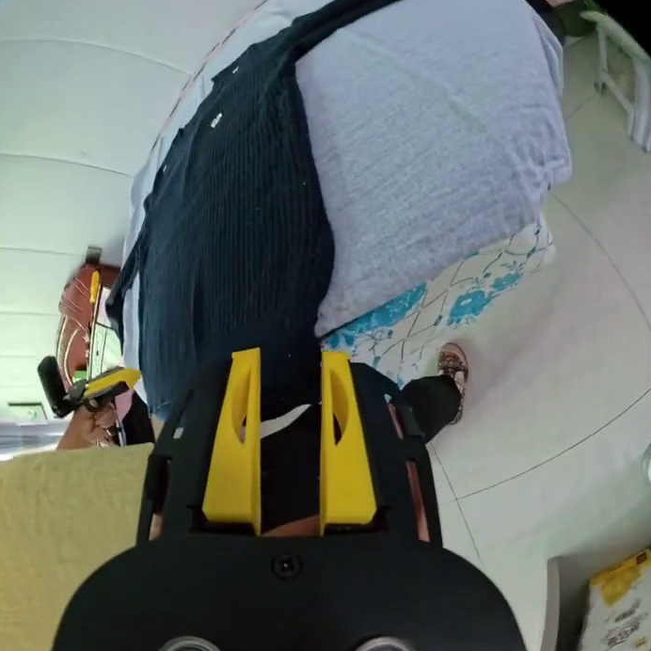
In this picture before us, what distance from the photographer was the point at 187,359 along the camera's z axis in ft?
1.041

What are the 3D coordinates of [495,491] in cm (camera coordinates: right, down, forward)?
(70.4, 61.7, 78.6)

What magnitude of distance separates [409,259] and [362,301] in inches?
1.67

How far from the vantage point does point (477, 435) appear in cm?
88.4

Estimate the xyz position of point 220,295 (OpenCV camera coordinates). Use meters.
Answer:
(-0.117, -0.036, 0.280)

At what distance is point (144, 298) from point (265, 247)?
470 mm

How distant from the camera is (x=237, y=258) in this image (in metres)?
0.268

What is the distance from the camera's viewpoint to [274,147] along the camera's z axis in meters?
0.254

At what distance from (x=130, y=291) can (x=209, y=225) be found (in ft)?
1.940

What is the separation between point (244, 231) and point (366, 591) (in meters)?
0.297

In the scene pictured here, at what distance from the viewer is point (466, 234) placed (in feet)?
0.484

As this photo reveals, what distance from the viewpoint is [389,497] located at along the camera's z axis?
0.059 metres

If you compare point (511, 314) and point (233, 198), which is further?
point (511, 314)

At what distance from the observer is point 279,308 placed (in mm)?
217

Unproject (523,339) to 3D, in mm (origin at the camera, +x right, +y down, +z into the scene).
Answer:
(726, 22, 815)

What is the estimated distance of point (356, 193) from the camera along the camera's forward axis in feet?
0.639

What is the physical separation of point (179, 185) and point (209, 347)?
0.403m

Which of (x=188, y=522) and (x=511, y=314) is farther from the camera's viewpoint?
(x=511, y=314)

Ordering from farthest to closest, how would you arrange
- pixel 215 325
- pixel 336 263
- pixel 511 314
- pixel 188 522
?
pixel 511 314, pixel 215 325, pixel 336 263, pixel 188 522

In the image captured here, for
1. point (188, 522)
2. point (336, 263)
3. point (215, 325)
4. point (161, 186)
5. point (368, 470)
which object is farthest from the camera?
point (161, 186)

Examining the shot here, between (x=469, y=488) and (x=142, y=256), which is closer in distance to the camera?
(x=142, y=256)

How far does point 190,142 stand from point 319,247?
1.696ft

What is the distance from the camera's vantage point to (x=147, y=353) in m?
0.470
